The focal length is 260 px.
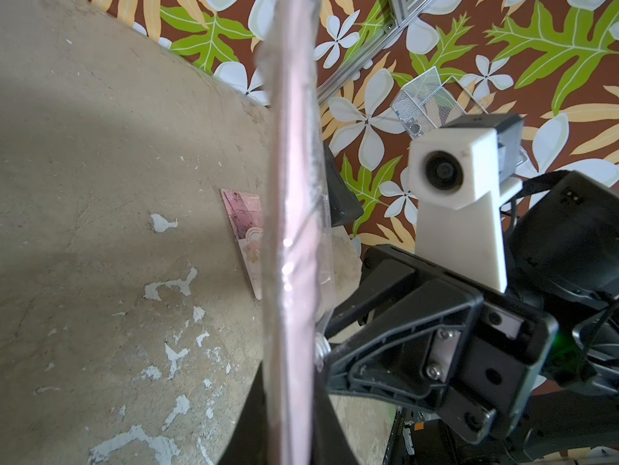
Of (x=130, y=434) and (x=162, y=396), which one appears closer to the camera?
(x=130, y=434)

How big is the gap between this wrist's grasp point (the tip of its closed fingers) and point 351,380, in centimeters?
3.7

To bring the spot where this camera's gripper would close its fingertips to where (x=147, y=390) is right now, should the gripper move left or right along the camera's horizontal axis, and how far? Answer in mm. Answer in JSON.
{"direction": "left", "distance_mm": 118}

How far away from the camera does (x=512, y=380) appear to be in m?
0.133

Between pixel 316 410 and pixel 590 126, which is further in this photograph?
pixel 590 126

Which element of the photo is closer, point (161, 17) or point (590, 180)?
point (590, 180)

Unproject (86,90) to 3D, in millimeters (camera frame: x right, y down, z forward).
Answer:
(-246, -147, 266)

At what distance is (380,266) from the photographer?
6.43 inches

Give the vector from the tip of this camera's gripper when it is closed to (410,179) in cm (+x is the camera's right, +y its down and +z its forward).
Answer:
(6.1, -7.6, 4.8)

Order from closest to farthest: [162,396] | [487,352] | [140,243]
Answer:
[487,352] < [162,396] < [140,243]

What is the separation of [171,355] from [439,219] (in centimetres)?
23.0

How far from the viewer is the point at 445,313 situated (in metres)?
0.129

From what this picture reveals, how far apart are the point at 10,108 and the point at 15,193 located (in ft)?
0.263

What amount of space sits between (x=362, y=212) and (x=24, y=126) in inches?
25.29

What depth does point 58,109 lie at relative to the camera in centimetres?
23.1

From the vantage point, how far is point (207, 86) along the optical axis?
494 mm

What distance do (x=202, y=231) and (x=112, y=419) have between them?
0.186 m

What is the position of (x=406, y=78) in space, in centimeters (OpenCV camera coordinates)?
(26.1, -39.5, 72.6)

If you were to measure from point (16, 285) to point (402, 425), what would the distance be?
543mm

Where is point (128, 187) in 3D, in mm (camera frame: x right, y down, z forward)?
(-188, -44, 254)

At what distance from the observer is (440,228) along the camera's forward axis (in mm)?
158

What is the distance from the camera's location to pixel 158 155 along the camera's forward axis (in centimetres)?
30.7

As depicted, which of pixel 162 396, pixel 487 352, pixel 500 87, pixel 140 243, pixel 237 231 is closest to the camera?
pixel 487 352

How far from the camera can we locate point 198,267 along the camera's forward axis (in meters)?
0.280

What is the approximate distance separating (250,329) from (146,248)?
14.1cm

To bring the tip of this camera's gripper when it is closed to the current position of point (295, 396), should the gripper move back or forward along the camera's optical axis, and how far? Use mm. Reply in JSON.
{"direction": "back", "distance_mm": 25}

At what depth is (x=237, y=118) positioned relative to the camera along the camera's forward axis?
1.745 ft
